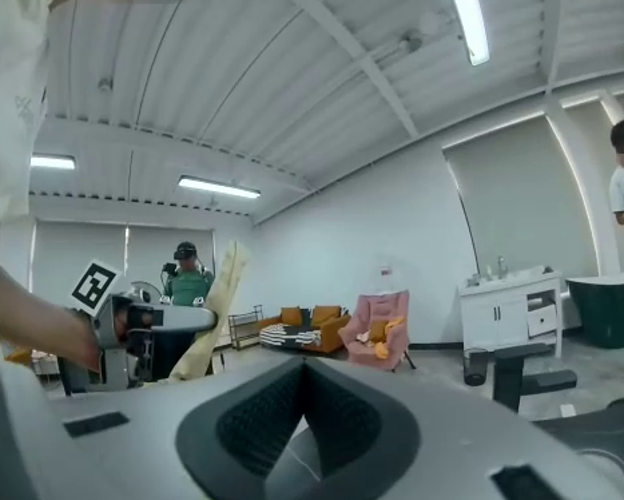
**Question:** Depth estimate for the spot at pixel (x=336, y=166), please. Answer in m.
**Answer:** Around 3.189 meters

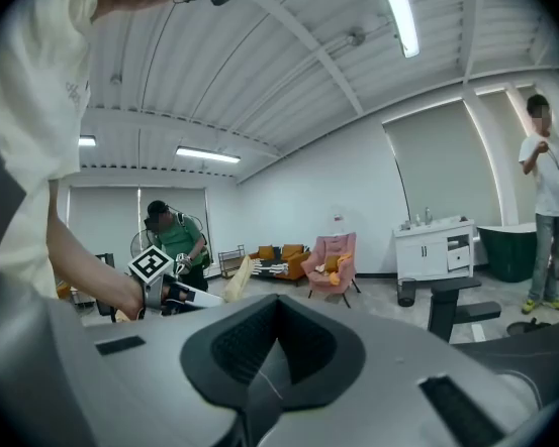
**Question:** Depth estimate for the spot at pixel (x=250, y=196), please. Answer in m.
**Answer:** Around 4.369 meters

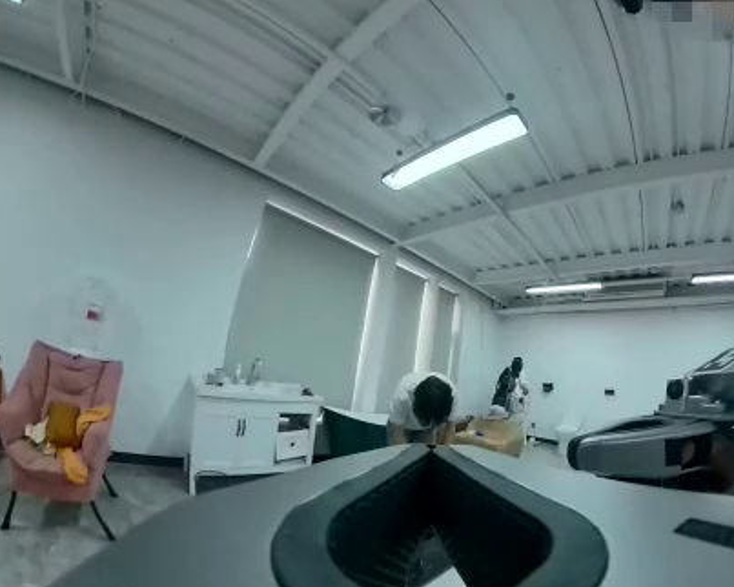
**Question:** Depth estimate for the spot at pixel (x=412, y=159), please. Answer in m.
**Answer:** Around 1.876 meters

